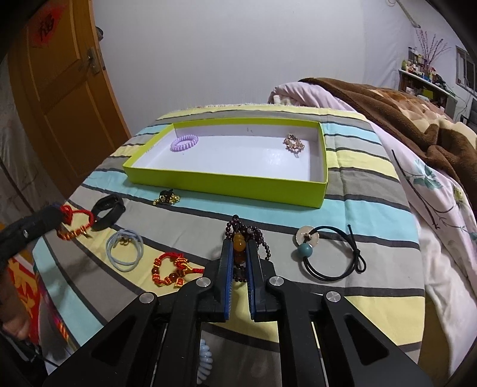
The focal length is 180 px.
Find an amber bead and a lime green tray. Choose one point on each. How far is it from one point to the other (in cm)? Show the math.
Amber bead: at (239, 242), depth ≈ 12.0 cm
Lime green tray: at (226, 185), depth ≈ 19.2 cm
Difference in the image plane ≈ 4.6 cm
Depth difference = 19.2 - 12.0 = 7.2 cm
Straight-line distance = sqrt(difference in the image plane^2 + depth difference^2) = sqrt(4.6^2 + 7.2^2) = 8.5 cm
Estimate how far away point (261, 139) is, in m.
0.285
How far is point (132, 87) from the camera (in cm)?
99.6
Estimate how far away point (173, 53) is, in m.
0.897
